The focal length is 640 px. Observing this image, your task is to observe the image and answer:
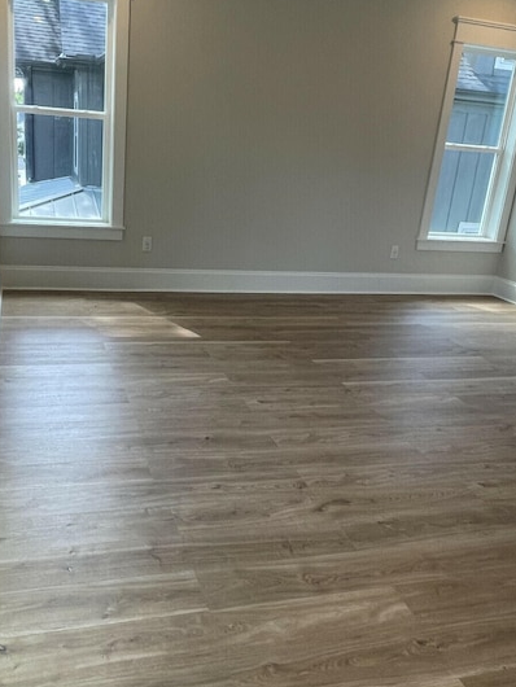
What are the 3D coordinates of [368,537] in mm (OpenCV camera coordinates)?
(396, 696, 2293)

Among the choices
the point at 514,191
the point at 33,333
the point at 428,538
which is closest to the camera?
the point at 428,538

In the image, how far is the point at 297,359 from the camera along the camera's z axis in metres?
4.01

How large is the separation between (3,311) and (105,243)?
1.05 metres

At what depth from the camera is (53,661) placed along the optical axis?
5.28 ft

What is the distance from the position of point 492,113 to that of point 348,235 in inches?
71.0

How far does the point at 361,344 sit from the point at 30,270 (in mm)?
2579

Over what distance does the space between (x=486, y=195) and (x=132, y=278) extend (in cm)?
346

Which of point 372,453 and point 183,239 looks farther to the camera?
point 183,239

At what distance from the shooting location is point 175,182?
503cm

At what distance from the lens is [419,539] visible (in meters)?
2.31

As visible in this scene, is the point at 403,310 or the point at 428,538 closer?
the point at 428,538

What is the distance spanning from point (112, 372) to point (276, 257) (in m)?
2.39

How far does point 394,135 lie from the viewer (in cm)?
554

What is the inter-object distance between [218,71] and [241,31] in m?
0.34

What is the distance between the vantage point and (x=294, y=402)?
11.1ft

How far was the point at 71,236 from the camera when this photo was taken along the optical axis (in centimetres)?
491

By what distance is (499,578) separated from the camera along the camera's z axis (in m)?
2.15

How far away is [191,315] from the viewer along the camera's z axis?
185 inches

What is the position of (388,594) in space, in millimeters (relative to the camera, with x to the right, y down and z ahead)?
(408, 789, 2008)

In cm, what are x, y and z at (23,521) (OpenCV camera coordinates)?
(-81, 61, 216)

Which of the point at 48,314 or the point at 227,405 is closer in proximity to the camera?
the point at 227,405

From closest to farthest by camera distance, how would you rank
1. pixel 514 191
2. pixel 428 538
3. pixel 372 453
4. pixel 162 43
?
pixel 428 538
pixel 372 453
pixel 162 43
pixel 514 191
